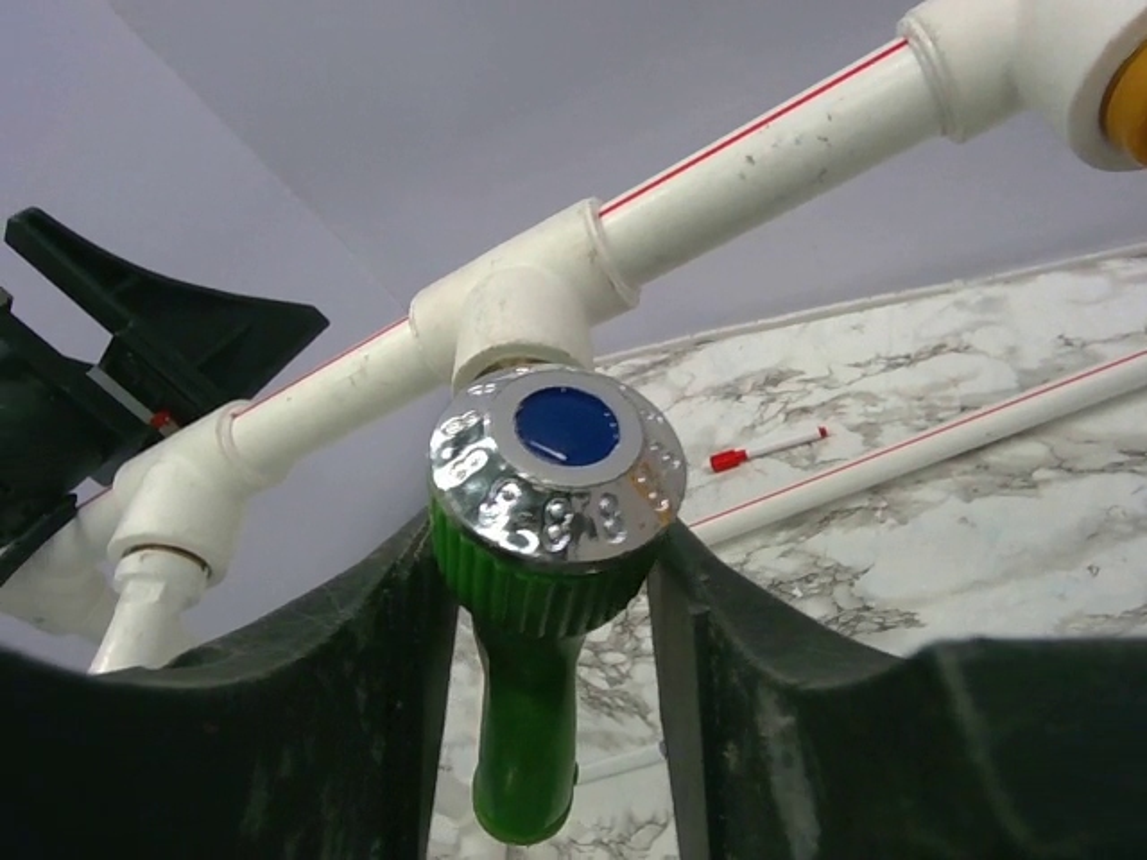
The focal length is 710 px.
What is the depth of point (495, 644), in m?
0.123
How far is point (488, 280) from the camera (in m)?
0.190
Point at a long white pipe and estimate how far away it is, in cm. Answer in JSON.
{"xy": [866, 115], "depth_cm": 16.2}
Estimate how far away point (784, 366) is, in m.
0.688
